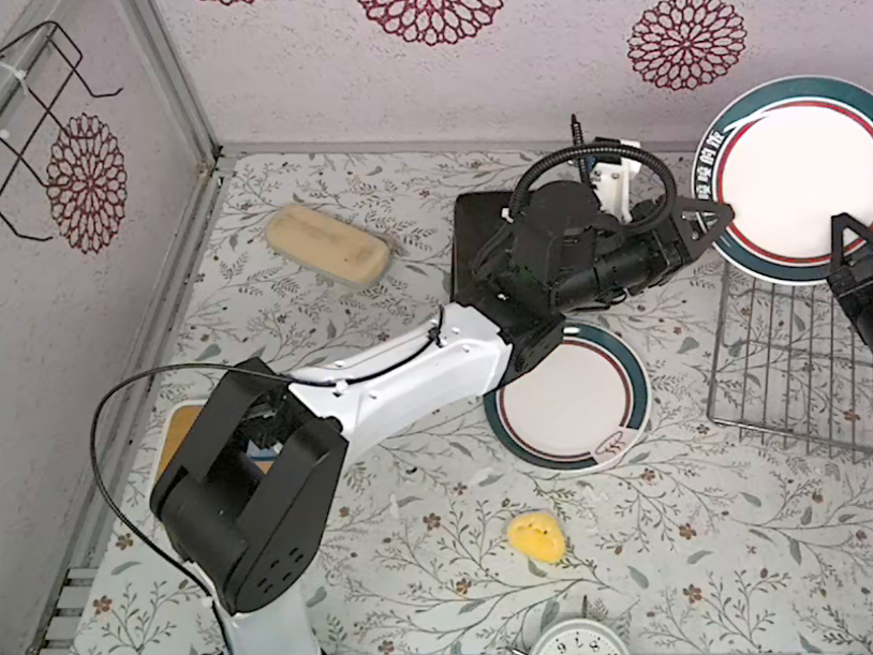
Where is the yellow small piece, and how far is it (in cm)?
(537, 536), 84.1 cm
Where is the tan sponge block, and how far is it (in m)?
(308, 237), 1.076 m
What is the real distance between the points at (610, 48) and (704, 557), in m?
0.683
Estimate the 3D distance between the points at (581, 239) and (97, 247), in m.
0.687
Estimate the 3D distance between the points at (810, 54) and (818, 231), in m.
0.519
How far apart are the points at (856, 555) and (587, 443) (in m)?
0.311
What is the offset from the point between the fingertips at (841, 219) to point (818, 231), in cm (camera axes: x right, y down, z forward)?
-2.3, 1.1, -0.6
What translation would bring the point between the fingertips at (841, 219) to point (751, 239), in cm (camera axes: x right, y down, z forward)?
-8.0, 1.9, 1.4
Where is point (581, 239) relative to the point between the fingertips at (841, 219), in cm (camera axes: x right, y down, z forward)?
-24.4, 1.7, -10.4
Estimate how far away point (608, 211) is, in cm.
74.9
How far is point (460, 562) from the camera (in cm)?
85.0
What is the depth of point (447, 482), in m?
0.906
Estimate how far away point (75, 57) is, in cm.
86.6
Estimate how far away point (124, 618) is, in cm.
81.2
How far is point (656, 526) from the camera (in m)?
0.876
